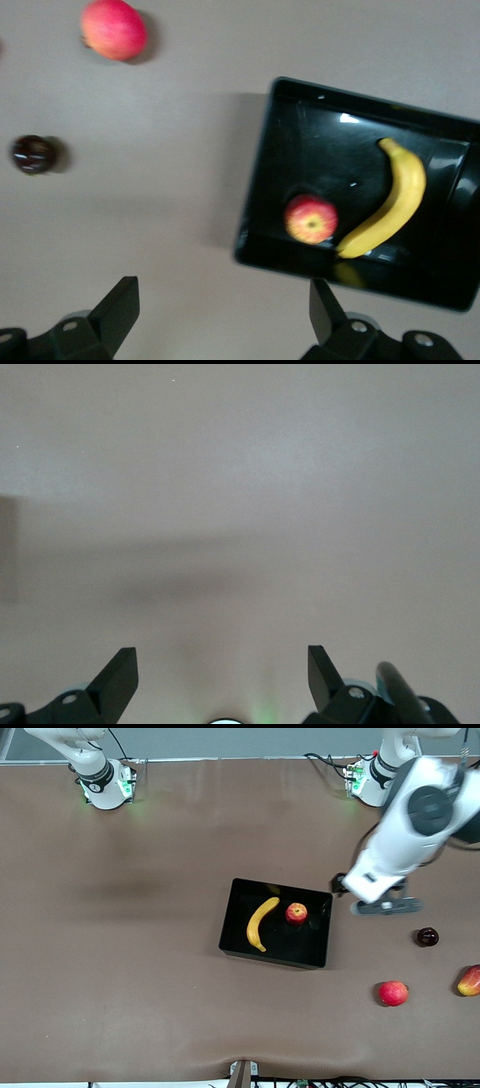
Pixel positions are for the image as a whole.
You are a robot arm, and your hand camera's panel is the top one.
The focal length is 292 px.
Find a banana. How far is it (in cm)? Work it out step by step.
Position in the image: (397, 203)
Opposite edges: (367, 252), (408, 150)
Apparent size = sqrt((408 - 367)^2 + (252 - 150)^2) = 110 px
Physical size ≈ 16.1 cm
Depth = focal length * physical size / apparent size = 292 * 16.1 / 110 = 42.7 cm
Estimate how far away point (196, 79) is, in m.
0.436
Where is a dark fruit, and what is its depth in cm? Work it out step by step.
Position in the image: (32, 153)
Opposite edges: (34, 135), (34, 174)
Apparent size = 174 - 135 = 39 px
Physical size ≈ 5.8 cm
Depth = focal length * physical size / apparent size = 292 * 5.8 / 39 = 43.4 cm
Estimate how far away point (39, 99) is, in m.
0.454
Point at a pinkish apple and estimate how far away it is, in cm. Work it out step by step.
Position in the image: (112, 29)
Opposite edges: (81, 30), (146, 30)
Apparent size = 146 - 81 = 65 px
Physical size ≈ 8.1 cm
Depth = focal length * physical size / apparent size = 292 * 8.1 / 65 = 36.4 cm
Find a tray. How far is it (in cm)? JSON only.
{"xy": [323, 135], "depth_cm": 44.2}
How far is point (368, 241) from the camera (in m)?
0.432
